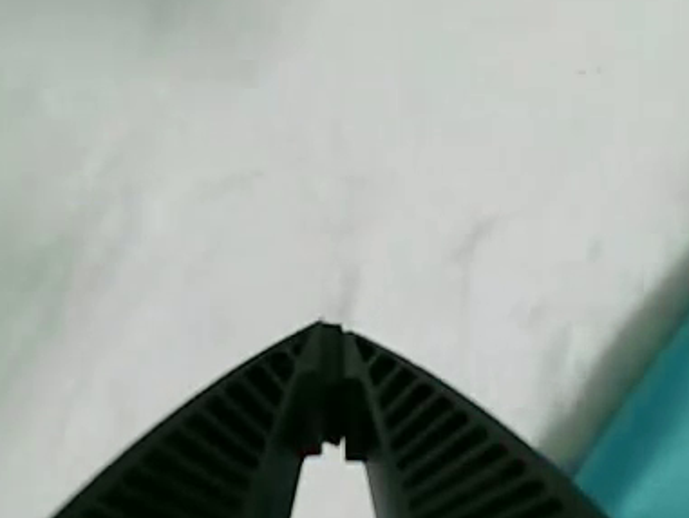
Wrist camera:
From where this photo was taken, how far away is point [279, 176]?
~178 mm.
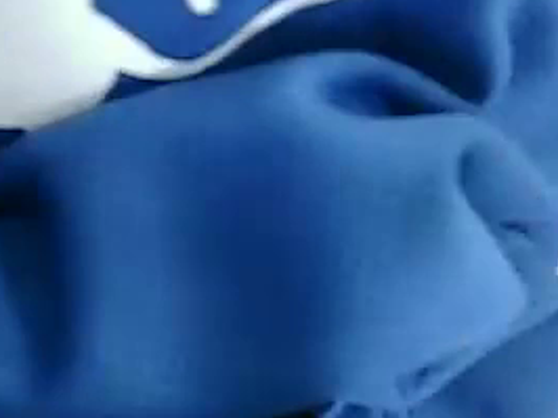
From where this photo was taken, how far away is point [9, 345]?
~91 mm.
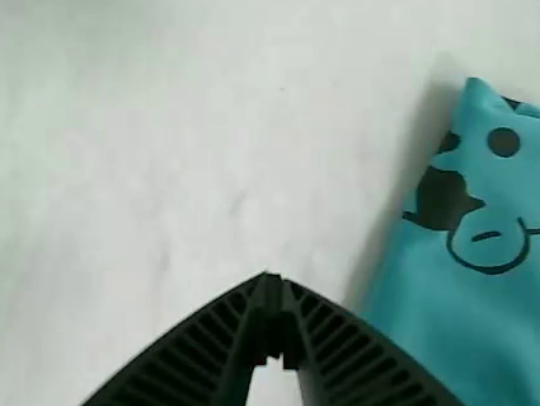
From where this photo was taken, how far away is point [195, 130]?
~200 mm.
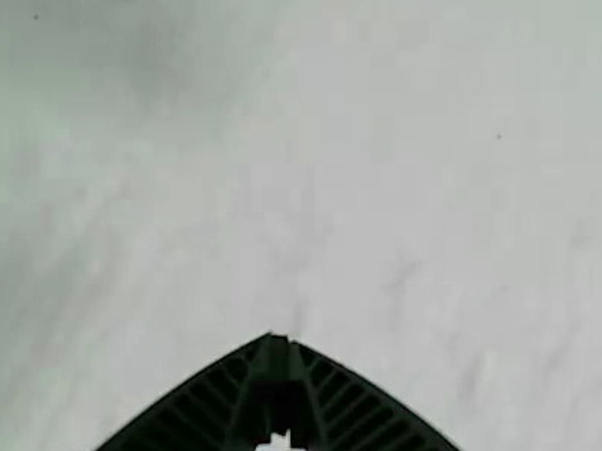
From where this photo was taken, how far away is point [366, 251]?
~179 mm.
